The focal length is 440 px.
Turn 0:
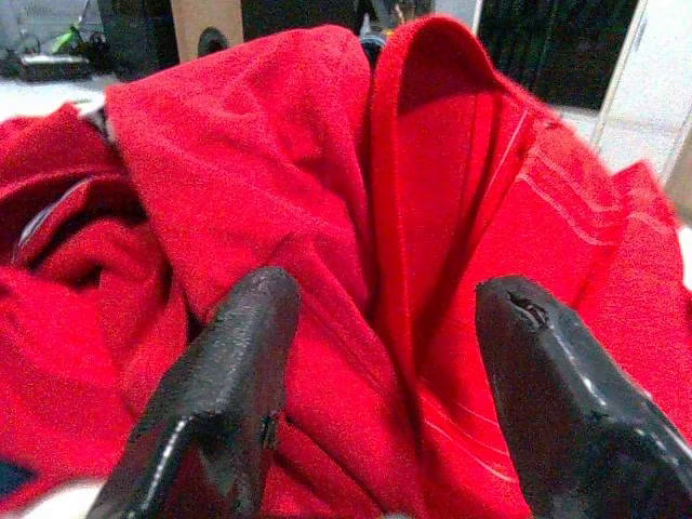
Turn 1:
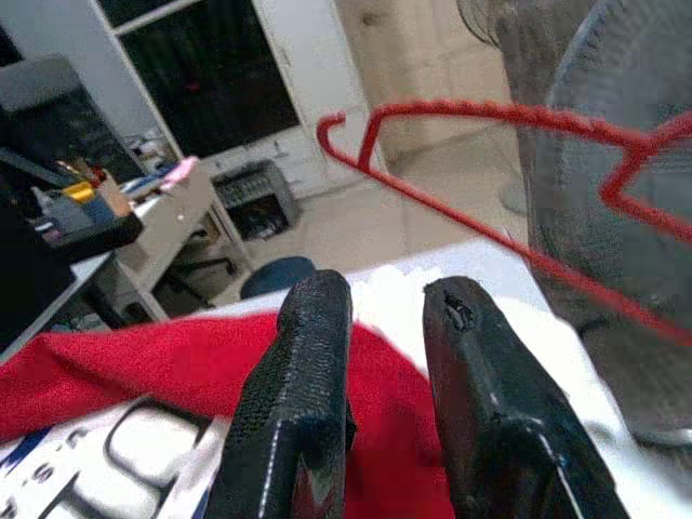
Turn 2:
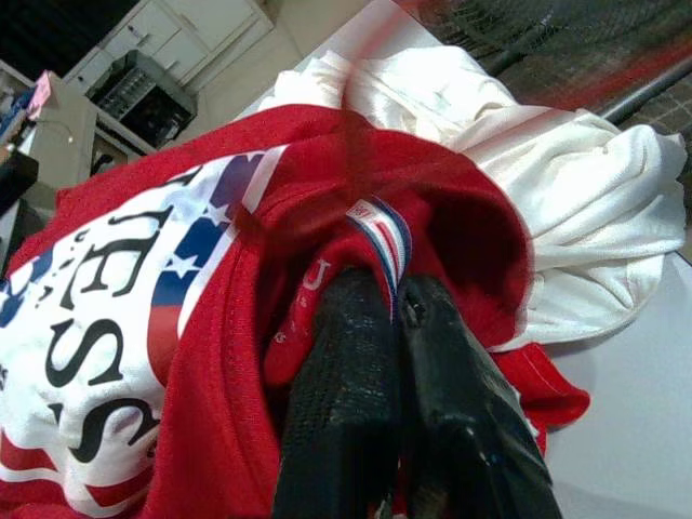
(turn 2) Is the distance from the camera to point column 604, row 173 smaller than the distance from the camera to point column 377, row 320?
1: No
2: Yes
1
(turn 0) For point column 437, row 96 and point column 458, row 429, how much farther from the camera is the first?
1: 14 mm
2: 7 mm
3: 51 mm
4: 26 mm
4
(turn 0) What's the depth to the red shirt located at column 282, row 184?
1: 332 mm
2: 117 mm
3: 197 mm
2
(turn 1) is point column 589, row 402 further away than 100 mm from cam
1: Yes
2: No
1
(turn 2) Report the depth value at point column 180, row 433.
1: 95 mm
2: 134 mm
1
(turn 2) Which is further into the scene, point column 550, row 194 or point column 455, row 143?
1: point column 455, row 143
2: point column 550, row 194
1
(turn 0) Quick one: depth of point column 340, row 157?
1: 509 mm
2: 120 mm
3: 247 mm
2
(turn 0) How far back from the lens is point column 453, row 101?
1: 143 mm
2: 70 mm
1
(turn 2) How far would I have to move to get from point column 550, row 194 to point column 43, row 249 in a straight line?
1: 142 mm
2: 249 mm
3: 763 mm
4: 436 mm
2
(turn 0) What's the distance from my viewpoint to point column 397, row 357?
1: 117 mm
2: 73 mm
1
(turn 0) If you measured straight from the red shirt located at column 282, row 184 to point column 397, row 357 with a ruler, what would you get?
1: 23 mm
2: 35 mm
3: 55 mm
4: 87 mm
3
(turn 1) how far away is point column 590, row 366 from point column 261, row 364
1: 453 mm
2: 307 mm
2
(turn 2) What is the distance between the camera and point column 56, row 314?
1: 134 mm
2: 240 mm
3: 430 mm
1
